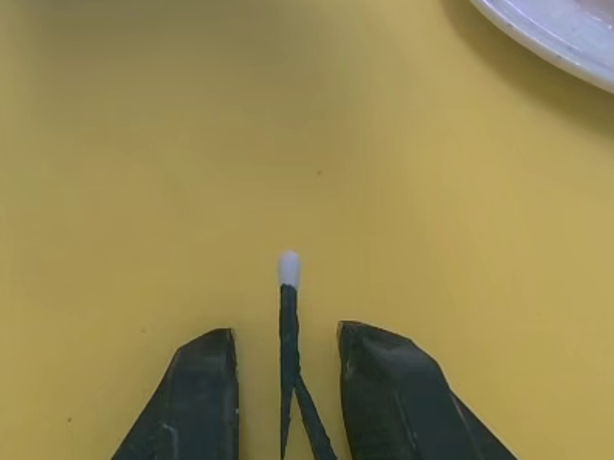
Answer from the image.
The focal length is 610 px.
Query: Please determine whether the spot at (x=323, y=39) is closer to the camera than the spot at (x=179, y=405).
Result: No.
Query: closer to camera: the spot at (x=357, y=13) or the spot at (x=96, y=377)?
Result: The spot at (x=96, y=377).
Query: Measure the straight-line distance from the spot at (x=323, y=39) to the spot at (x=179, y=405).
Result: 107 millimeters.
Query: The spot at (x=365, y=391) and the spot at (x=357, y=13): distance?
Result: 111 millimeters.
